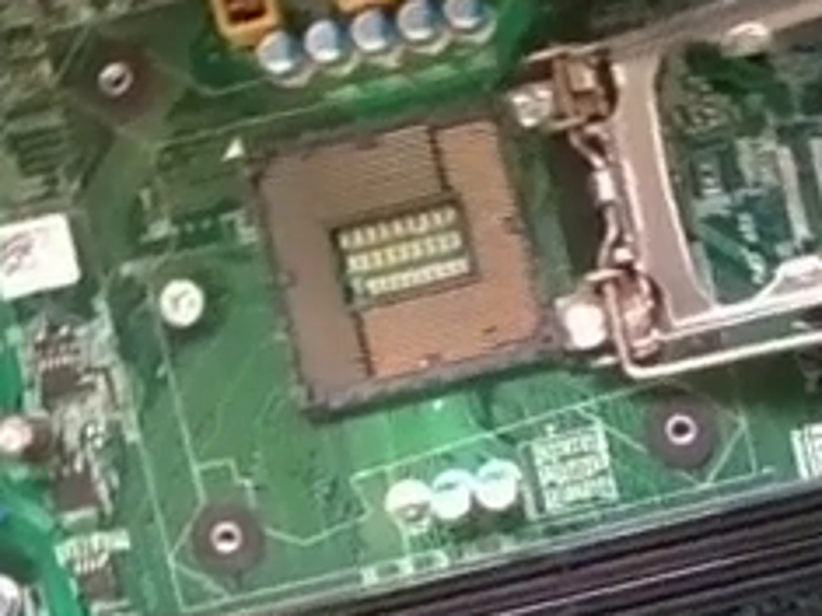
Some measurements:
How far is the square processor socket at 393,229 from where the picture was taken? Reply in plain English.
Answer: Estimated at 22.1 cm.
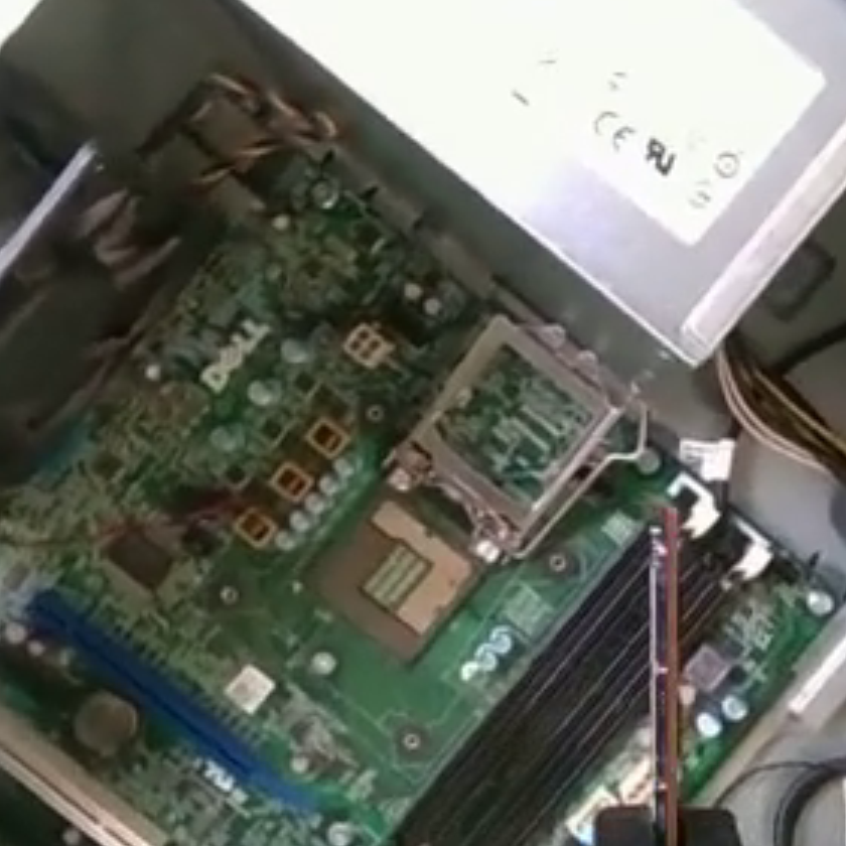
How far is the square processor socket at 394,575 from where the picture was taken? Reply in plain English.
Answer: Estimated at 38.4 cm.
